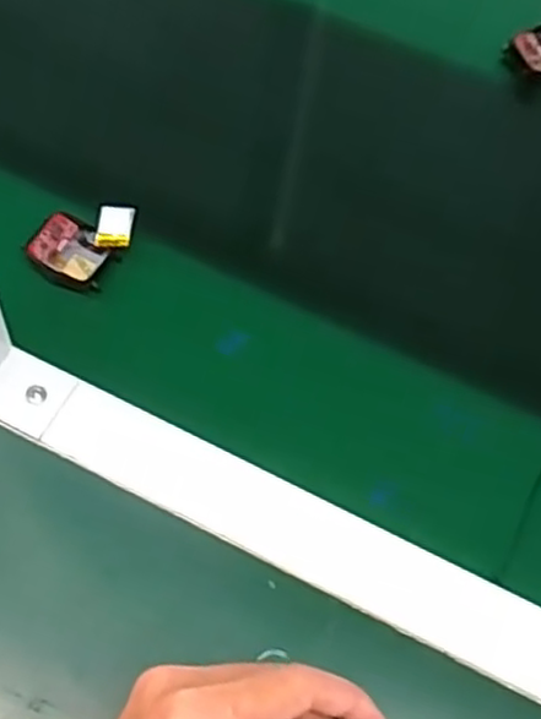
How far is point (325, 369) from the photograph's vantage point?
1.414ft

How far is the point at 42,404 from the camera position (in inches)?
15.91

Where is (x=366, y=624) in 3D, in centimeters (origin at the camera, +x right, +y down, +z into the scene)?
(4.4, 12.2, 36.7)

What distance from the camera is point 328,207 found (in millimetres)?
933

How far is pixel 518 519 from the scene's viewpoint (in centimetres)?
40.7

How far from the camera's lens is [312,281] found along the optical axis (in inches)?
38.15

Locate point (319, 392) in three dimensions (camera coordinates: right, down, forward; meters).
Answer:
(0.024, 0.019, 0.427)

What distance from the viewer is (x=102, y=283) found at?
44.6cm

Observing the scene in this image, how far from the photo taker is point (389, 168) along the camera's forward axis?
90.4 centimetres

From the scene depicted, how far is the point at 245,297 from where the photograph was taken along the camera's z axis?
0.444 m

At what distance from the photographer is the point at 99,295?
0.444m
